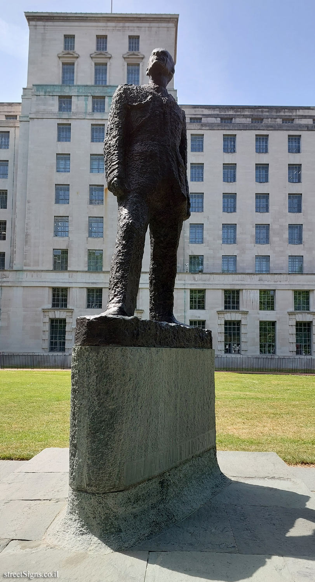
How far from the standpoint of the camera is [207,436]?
4.77m

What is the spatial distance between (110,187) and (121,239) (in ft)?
2.11

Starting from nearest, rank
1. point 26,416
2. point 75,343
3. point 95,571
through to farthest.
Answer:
point 95,571 < point 75,343 < point 26,416

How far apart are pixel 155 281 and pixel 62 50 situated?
45.3 meters

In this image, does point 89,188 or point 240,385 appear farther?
point 89,188

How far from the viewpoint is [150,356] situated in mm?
3637

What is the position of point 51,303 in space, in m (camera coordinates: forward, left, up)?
(39.69, 9.15, -1.13)

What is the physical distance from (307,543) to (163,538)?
103 cm

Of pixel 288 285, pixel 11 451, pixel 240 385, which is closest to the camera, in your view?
pixel 11 451

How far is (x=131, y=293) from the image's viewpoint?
158 inches

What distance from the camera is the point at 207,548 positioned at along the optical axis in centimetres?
310

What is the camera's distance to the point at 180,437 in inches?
162

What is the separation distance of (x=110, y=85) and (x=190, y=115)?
7747 millimetres

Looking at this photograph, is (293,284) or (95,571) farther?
(293,284)

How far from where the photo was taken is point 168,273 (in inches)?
199

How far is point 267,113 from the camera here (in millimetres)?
43062

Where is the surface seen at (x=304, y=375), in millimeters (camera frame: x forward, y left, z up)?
(29016, -9317, -5322)

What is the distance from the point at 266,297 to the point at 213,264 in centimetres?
552

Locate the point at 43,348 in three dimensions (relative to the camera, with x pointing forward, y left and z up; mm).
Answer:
(38688, 9603, -4867)

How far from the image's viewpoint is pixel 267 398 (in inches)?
530

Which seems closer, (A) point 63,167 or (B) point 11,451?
(B) point 11,451

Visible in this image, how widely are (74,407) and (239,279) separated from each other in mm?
37780

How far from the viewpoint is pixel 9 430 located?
795 cm
